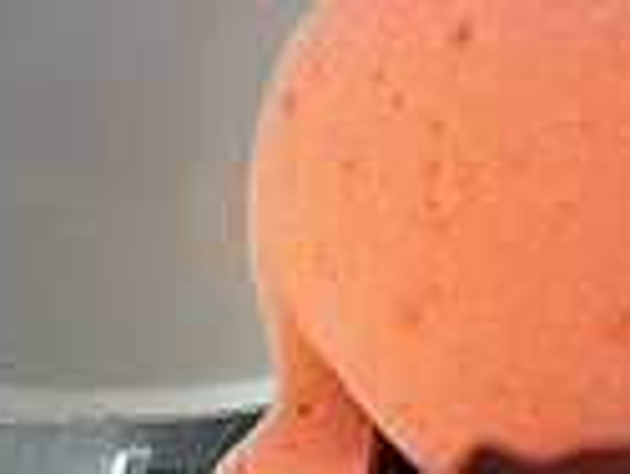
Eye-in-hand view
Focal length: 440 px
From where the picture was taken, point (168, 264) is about 26 centimeters away.
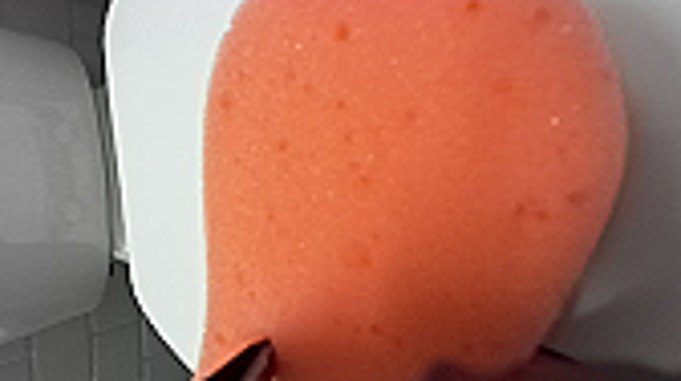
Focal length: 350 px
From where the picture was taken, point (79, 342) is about 57 centimeters away.
